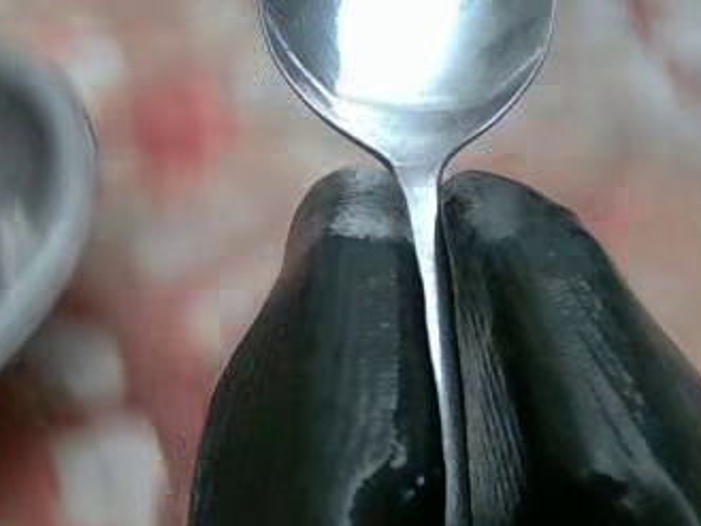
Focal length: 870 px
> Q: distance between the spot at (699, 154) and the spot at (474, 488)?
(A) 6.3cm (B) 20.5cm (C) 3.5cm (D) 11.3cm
B
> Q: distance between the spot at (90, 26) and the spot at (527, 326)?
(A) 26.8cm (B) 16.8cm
A
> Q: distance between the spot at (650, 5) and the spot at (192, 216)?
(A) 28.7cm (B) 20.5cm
B
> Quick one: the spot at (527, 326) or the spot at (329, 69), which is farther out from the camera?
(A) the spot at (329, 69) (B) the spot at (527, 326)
A
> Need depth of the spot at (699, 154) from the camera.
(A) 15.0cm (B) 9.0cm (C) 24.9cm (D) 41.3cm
C
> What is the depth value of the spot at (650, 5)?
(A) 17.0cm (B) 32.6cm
B
